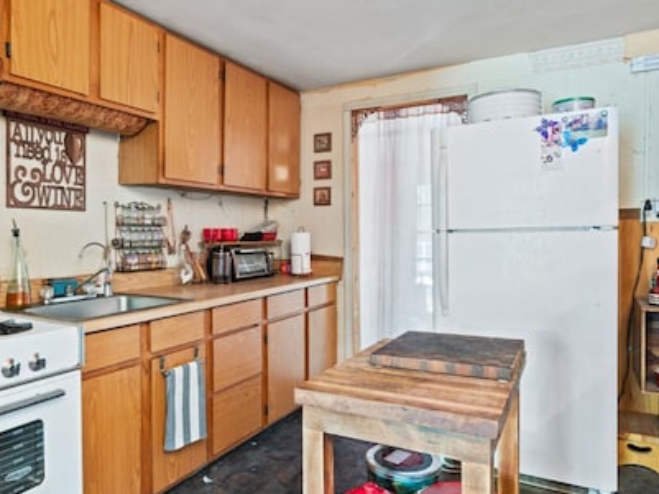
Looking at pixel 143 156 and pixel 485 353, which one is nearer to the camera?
pixel 485 353

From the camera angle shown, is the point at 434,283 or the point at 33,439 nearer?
the point at 33,439

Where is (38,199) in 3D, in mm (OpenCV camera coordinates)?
(-1368, -223, 2233)

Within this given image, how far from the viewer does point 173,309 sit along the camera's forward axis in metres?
2.14

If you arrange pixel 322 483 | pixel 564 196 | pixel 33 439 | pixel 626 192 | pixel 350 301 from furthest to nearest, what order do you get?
pixel 350 301, pixel 626 192, pixel 564 196, pixel 33 439, pixel 322 483

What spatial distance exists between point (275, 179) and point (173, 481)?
204 centimetres

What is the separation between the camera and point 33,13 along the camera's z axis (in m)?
1.88

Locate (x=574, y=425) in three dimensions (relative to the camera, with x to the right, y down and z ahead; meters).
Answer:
(1.12, 0.82, 2.25)

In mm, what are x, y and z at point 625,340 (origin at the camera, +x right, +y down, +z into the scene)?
(1667, 532, 2797)

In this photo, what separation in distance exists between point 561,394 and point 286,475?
1.37 metres

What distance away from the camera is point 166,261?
2921 millimetres

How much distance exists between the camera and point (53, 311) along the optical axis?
7.00 ft

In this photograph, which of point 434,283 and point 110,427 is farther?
point 434,283

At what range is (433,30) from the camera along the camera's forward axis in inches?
105

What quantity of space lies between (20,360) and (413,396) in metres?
1.19

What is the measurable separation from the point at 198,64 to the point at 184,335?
1.53 meters

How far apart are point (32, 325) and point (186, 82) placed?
1.58 metres

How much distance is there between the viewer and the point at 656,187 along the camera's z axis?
2728mm

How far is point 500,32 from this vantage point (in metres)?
2.70

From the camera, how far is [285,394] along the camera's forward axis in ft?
9.86

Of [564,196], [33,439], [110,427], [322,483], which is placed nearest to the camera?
[322,483]

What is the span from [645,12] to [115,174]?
2.85 m

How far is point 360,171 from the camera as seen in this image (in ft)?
11.6
